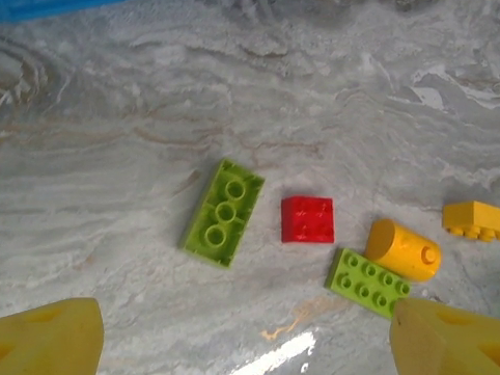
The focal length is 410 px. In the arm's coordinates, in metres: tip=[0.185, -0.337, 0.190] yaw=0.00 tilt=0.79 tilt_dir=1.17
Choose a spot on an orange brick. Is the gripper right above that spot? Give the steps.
Orange brick: pixel (480, 220)
Where the gripper would land: (141, 293)
Gap right in the image ≈ 0.249 m
Gap up in the image ≈ 0.052 m
Image right, in the arm's axes = (cos(yaw), sin(yaw)) = (cos(0.00), sin(0.00)) = (1.000, 0.000)
Image up, in the arm's axes = (-sin(yaw), cos(yaw)) = (0.000, 1.000)
Move = gap right × image right + gap up × image up = 0.249 × (1.000, 0.000) + 0.052 × (0.000, 1.000) = (0.249, 0.052) m
Goal = tip + move = (0.185, -0.337) + (0.249, 0.052) = (0.434, -0.285) m
Distance to move = √(0.249² + 0.052²) = 0.254 m
Lined up (within 0.02 m)? 0.254 ≥ 0.02, so no
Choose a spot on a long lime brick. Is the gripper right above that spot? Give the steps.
Long lime brick: pixel (225, 212)
Where the gripper would land: (141, 293)
Gap right in the image ≈ 0.048 m
Gap up in the image ≈ 0.050 m
Image right, in the arm's axes = (cos(yaw), sin(yaw)) = (cos(0.00), sin(0.00)) = (1.000, 0.000)
Image up, in the arm's axes = (-sin(yaw), cos(yaw)) = (0.000, 1.000)
Move = gap right × image right + gap up × image up = 0.048 × (1.000, 0.000) + 0.050 × (0.000, 1.000) = (0.048, 0.050) m
Goal = tip + move = (0.185, -0.337) + (0.048, 0.050) = (0.233, -0.287) m
Distance to move = √(0.048² + 0.050²) = 0.069 m
Lined up (within 0.02 m)? 0.069 ≥ 0.02, so no
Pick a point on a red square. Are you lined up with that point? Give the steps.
Red square: pixel (307, 219)
Where the gripper would land: (141, 293)
Gap right in the image ≈ 0.106 m
Gap up in the image ≈ 0.048 m
Image right, in the arm's axes = (cos(yaw), sin(yaw)) = (cos(0.00), sin(0.00)) = (1.000, 0.000)
Image up, in the arm's axes = (-sin(yaw), cos(yaw)) = (0.000, 1.000)
Move = gap right × image right + gap up × image up = 0.106 × (1.000, 0.000) + 0.048 × (0.000, 1.000) = (0.106, 0.048) m
Goal = tip + move = (0.185, -0.337) + (0.106, 0.048) = (0.291, -0.289) m
Distance to move = √(0.106² + 0.048²) = 0.116 m
Lined up (within 0.02 m)? 0.116 ≥ 0.02, so no
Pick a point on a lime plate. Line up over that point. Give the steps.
Lime plate: pixel (367, 282)
Where the gripper would land: (141, 293)
Gap right in the image ≈ 0.158 m
Gap up in the image ≈ 0.007 m
Image right, in the arm's axes = (cos(yaw), sin(yaw)) = (cos(0.00), sin(0.00)) = (1.000, 0.000)
Image up, in the arm's axes = (-sin(yaw), cos(yaw)) = (0.000, 1.000)
Move = gap right × image right + gap up × image up = 0.158 × (1.000, 0.000) + 0.007 × (0.000, 1.000) = (0.158, 0.007) m
Goal = tip + move = (0.185, -0.337) + (0.158, 0.007) = (0.343, -0.330) m
Distance to move = √(0.158² + 0.007²) = 0.158 m
Already lined up (within 0.02 m)? 0.158 ≥ 0.02, so no
